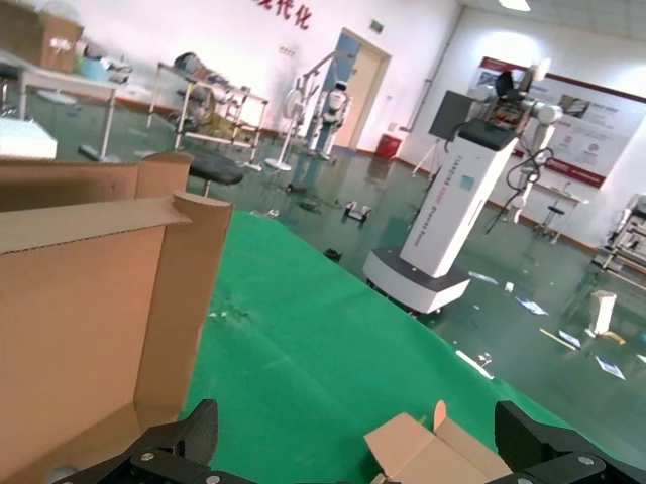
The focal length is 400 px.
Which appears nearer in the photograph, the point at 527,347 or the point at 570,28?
the point at 527,347

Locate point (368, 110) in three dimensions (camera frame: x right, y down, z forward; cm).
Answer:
(76.7, -235.4, 693.3)

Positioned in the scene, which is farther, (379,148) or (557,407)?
(379,148)

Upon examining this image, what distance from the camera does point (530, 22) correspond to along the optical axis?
6.242 metres

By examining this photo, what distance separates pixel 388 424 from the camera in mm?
472

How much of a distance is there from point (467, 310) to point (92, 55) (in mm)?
3093

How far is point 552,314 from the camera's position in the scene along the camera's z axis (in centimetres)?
338.9

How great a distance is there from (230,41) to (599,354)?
16.045ft

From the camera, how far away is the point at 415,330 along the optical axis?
74.7 cm

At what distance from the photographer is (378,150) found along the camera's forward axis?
7.128 m

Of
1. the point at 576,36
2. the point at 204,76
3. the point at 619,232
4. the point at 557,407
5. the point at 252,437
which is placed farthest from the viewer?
the point at 576,36

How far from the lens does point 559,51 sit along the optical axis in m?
6.045

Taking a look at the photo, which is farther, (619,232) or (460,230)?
(619,232)

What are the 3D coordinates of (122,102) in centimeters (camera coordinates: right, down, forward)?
(-217.0, -152.4, 420.1)

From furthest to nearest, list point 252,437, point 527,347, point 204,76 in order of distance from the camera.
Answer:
point 204,76, point 527,347, point 252,437

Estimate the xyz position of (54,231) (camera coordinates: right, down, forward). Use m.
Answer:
(-0.142, -0.007, 0.205)

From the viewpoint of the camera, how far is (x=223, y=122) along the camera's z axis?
180.33 inches

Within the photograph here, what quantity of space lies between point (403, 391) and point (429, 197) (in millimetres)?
1942

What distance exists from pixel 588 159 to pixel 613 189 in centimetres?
54.7

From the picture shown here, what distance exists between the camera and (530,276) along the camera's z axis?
4.167 metres

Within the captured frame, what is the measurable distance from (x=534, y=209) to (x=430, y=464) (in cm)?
669.8

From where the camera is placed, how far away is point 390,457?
408 mm

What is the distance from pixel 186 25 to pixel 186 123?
40.91 inches
